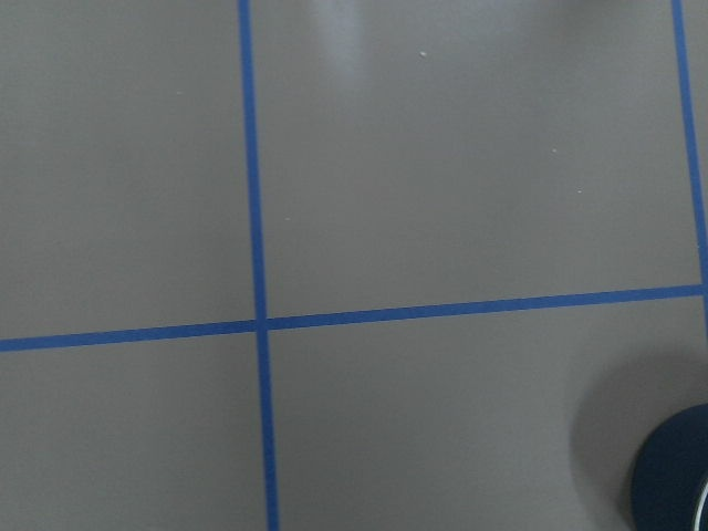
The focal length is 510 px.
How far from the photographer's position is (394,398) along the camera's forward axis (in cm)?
44.8

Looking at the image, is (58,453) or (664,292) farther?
(664,292)

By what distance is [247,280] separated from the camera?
0.44m

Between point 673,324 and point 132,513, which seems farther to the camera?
point 673,324

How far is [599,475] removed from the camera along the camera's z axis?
0.46 meters

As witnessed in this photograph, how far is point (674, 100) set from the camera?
473 mm

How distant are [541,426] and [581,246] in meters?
0.17

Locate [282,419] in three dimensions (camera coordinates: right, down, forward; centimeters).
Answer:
(-6.1, 13.0, 44.0)

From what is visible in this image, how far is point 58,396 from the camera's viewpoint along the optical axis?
429 millimetres

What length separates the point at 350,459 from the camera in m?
0.44

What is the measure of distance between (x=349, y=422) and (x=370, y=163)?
0.23 metres

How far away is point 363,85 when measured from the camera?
454 mm

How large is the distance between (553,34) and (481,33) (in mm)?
67

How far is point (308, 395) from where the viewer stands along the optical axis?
44.2cm

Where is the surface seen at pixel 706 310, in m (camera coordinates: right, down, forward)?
(0.323, 0.039, 0.469)

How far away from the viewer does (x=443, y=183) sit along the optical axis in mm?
456

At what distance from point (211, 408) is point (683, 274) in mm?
438

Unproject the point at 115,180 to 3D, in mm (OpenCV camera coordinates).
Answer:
(-203, -74, 437)

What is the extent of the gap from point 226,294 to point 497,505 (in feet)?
0.98

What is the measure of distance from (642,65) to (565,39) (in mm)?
76
